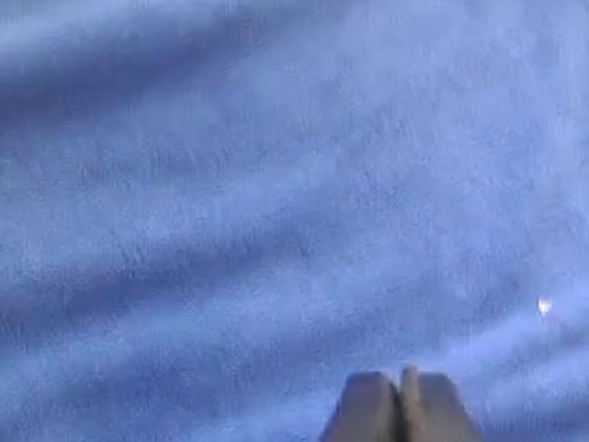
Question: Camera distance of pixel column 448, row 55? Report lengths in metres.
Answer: The depth is 0.26 m.

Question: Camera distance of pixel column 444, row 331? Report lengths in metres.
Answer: The depth is 0.24 m.

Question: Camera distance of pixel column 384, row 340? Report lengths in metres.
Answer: The depth is 0.23 m.

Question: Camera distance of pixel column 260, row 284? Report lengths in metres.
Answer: The depth is 0.22 m.

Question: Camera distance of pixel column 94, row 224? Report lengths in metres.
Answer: The depth is 0.21 m.

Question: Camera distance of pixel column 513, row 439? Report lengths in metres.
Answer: The depth is 0.24 m.

